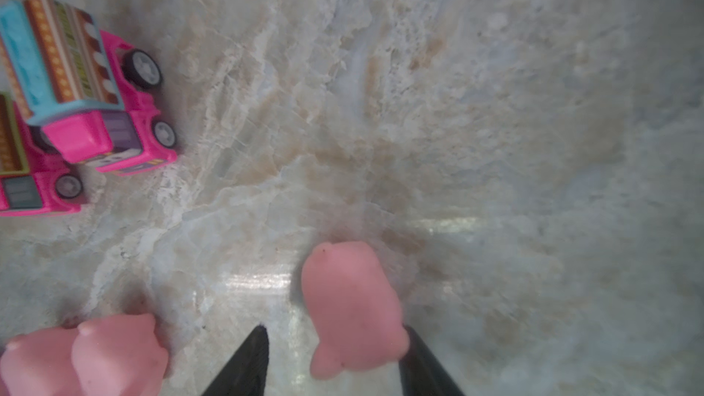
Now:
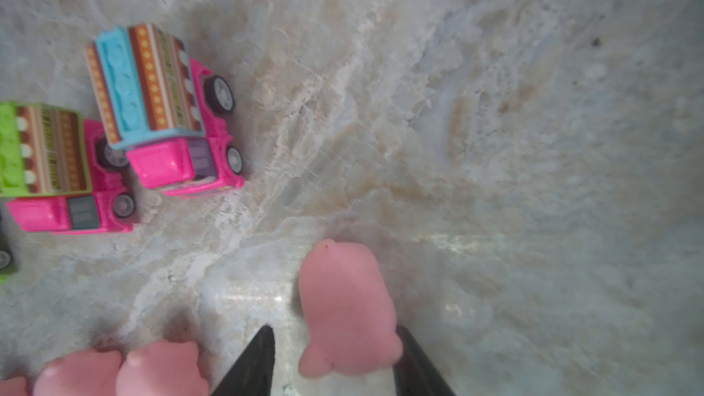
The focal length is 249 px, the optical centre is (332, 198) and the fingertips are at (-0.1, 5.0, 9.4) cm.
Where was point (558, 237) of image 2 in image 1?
[473, 190]
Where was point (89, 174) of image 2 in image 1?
[24, 155]
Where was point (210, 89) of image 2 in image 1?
[130, 62]
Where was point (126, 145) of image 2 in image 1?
[40, 120]
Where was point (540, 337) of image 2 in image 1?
[463, 288]
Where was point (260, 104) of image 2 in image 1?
[186, 77]
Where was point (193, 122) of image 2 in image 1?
[106, 95]
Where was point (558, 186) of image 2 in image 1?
[470, 139]
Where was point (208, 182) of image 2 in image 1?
[133, 155]
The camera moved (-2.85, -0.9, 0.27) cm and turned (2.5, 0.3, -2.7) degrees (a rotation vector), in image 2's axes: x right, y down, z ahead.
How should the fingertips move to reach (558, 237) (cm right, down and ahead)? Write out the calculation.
Match in image 1: (473, 190)
Lens distortion: small
With the camera's turn undone = (473, 190) rotated by (-2.5, -0.3, 2.7) degrees = (471, 207)
Disparity in x = 471 - 558 = -87 px
Pixels from centre = 471 - 332 = 139 px
Depth = (focal length × move right - pixels from centre × move ahead) / disparity = (249 × (-2.85) - 139 × 0.27) / (-87) = (-709.65 - 37.53) / (-87) = -747.18 / (-87) = 8.6 cm
Right of the camera = (x - centre x) × depth / focal length = (558 - 332) × 8.6 / 249 = 7.8 cm
Down from the camera = (y - centre y) × depth / focal length = (237 - 198) × 8.6 / 249 = 1.3 cm
From the fingertips = (right, down, depth) - fingertips = (7.8, 1.3, 8.6) - (-0.1, 5.0, 9.4) = (7.9, -3.7, -0.8) cm
Between the fingers? no
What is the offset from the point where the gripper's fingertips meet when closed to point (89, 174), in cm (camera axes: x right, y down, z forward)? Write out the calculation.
Match in image 1: (24, 155)
Lens distortion: small
With the camera's turn undone = (24, 155) rotated by (-2.5, -0.3, 2.7) degrees = (25, 151)
Disparity in x = 25 - 89 = -64 px
Pixels from centre = 25 - 332 = -307 px
Depth = (focal length × move right - pixels from centre × move ahead) / disparity = (249 × (-2.85) - (-307) × 0.27) / (-64) = (-709.65 - (-82.89)) / (-64) = -626.76 / (-64) = 9.8 cm
Right of the camera = (x - centre x) × depth / focal length = (89 - 332) × 9.8 / 249 = -9.6 cm
Down from the camera = (y - centre y) × depth / focal length = (174 - 198) × 9.8 / 249 = -0.9 cm
From the fingertips = (right, down, depth) - fingertips = (-9.6, -0.9, 9.8) - (-0.1, 5.0, 9.4) = (-9.5, -5.9, 0.4) cm
Between the fingers? no
